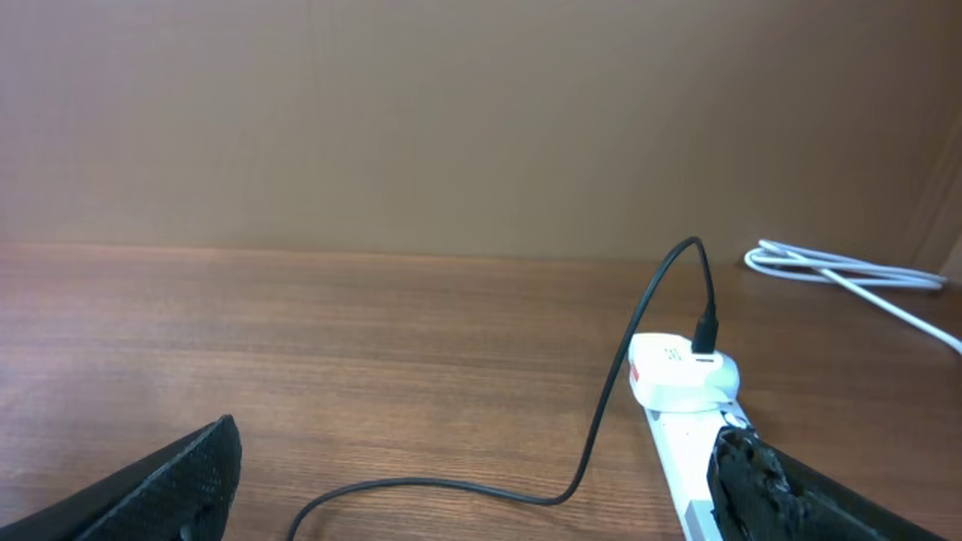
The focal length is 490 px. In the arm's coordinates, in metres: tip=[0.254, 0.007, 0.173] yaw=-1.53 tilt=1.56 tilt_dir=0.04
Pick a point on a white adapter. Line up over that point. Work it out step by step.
White adapter: at (683, 380)
Going straight down, the gripper lands: below the picture
Gap right in the picture ≈ 0.140 m
Gap up in the picture ≈ 0.196 m
Picture right, in the arm's axes = (cos(yaw), sin(yaw)) = (cos(-1.53), sin(-1.53)) = (0.041, -0.999)
Picture up, in the arm's axes = (-sin(yaw), cos(yaw)) = (0.999, 0.041)
Move = gap right × picture right + gap up × picture up = 0.140 × (0.041, -0.999) + 0.196 × (0.999, 0.041) = (0.202, -0.132) m
New position = tip + move = (0.254, 0.007) + (0.202, -0.132) = (0.456, -0.125) m
Distance to move = √(0.202² + (-0.132)²) = 0.241 m
Lined up to begin with (within 0.02 m)? 0.241 ≥ 0.02, so no
